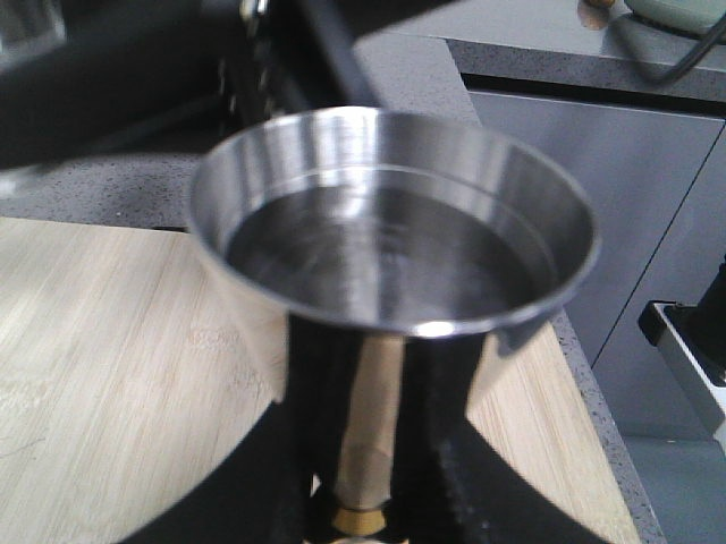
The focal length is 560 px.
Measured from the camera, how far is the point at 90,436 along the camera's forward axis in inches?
7.51

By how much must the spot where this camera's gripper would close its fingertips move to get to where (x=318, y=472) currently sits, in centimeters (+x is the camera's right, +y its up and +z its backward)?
(-0.6, 0.2, 3.9)

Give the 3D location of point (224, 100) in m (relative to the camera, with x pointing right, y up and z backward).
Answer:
(-0.039, 0.041, -0.155)

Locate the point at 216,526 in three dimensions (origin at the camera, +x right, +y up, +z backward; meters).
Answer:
(-0.017, -0.031, -0.063)

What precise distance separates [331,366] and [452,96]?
1.659 ft

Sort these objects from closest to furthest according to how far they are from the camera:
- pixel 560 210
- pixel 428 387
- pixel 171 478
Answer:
pixel 428 387
pixel 560 210
pixel 171 478

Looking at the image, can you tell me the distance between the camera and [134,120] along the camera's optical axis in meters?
0.150

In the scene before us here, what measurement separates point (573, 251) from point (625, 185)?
0.826 metres

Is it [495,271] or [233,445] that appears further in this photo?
[233,445]

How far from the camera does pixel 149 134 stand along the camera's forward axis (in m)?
0.154

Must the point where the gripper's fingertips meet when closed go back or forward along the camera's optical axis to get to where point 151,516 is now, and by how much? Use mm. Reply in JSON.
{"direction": "forward", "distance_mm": 53}

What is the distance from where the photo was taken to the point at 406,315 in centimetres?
10.6

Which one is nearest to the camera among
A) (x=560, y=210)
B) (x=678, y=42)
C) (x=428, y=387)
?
(x=428, y=387)

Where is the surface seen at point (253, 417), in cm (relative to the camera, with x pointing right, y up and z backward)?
(-4.0, -6.1, -20.2)

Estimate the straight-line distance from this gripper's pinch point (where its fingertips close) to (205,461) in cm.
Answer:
9.3

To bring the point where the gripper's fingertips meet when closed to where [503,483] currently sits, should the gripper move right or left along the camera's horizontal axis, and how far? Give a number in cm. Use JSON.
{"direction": "right", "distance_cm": 1.9}

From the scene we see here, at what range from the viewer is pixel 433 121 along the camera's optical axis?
0.327 ft

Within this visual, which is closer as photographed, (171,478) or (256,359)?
(256,359)

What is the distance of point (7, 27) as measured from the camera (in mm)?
136

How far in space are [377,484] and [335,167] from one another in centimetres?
5.4

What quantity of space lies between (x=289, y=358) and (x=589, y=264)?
39 millimetres

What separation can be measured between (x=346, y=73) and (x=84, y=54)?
2.49 inches

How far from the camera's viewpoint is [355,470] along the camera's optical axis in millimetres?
77

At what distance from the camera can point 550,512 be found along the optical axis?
0.067 metres

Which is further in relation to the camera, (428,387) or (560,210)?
(560,210)

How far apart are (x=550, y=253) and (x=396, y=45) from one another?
594mm

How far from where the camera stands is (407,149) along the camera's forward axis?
10.2 cm
